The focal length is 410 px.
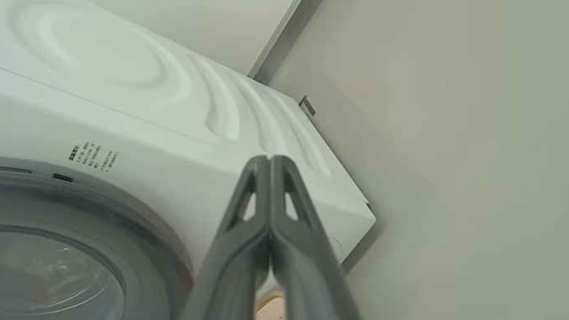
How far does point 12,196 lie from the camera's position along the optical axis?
0.398 m

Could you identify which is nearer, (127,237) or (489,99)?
(127,237)

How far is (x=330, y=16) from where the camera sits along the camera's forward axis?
102.2cm

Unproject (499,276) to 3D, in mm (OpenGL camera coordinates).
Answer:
(248, -135, -480)

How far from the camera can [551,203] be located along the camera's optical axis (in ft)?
1.516

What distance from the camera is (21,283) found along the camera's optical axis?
54.6cm

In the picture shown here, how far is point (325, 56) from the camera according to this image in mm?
978

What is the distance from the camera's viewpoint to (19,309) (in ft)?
1.895

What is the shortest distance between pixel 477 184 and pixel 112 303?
1.816ft

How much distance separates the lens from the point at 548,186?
0.470 m

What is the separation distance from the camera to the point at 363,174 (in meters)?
0.736

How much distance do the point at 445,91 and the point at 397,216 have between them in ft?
0.678

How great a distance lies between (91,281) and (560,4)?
740mm

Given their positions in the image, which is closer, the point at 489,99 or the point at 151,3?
the point at 489,99

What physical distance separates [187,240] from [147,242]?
8.2 centimetres

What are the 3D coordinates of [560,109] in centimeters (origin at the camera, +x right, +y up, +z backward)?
(32.1, 6.0, -48.7)

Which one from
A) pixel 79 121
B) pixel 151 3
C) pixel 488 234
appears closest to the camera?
pixel 79 121

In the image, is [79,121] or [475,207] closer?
[79,121]

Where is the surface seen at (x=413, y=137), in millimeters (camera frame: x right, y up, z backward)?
(206, 38, -664)

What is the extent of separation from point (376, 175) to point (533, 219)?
270mm

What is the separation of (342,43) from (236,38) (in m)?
0.277

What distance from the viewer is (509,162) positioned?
1.696 ft

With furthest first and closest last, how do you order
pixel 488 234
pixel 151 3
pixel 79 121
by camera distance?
pixel 151 3 → pixel 488 234 → pixel 79 121
